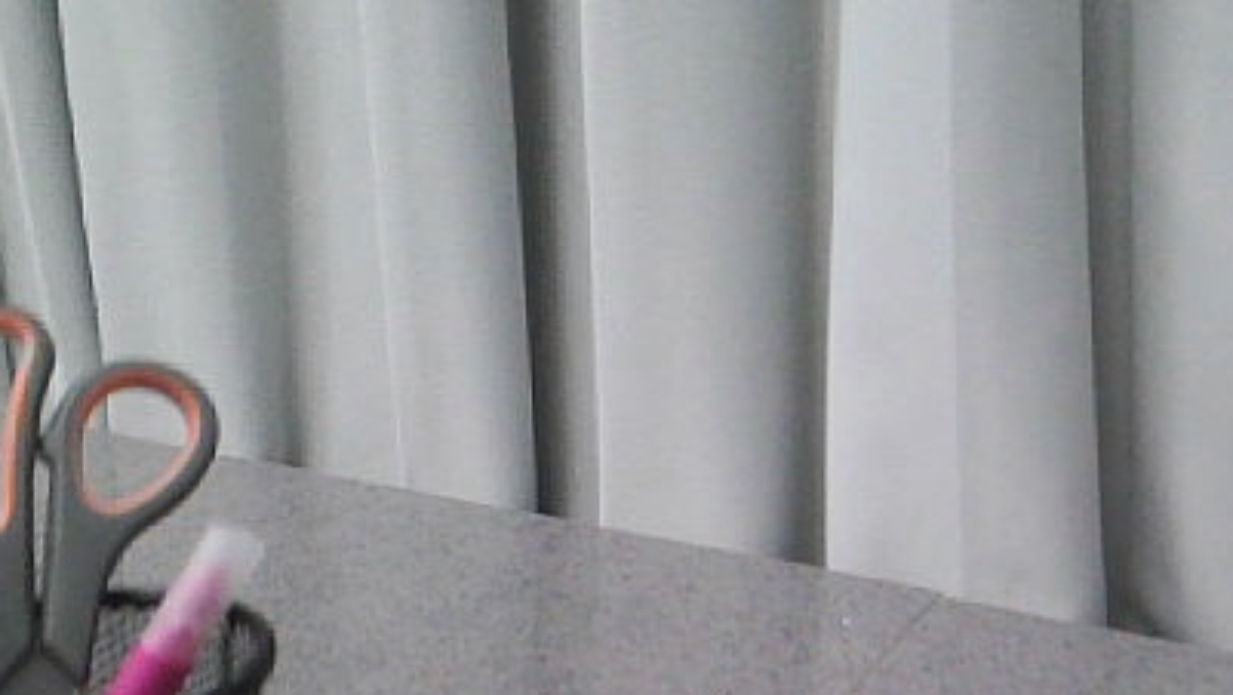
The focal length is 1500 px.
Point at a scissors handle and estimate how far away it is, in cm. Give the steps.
Position in the image: (93, 527)
Opposite edges: (44, 590), (172, 369)
Size in the image = √((172 - 44)² + (590 - 369)²) = 255 px
True size ≈ 6.8 cm
Depth = focal length × true size / size in the image = 1500 × 6.8 / 255 = 40.0 cm
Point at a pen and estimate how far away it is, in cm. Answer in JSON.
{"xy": [155, 668], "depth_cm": 37.9}
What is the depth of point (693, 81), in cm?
65.4
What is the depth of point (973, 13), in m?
0.59
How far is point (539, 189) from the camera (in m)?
0.72
